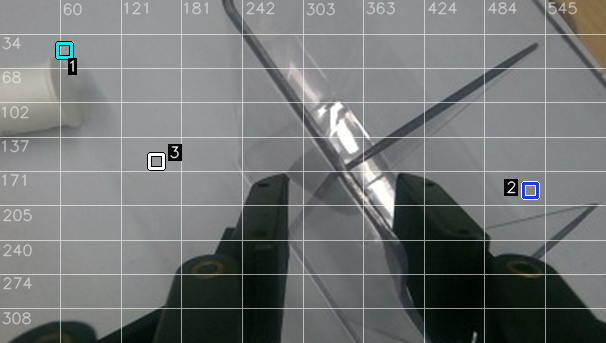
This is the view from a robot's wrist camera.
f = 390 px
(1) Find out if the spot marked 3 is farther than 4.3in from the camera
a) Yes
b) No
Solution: a)
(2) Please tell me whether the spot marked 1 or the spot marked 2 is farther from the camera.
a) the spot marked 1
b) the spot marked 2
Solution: b)
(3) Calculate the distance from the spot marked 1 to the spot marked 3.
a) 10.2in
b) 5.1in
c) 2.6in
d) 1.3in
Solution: c)
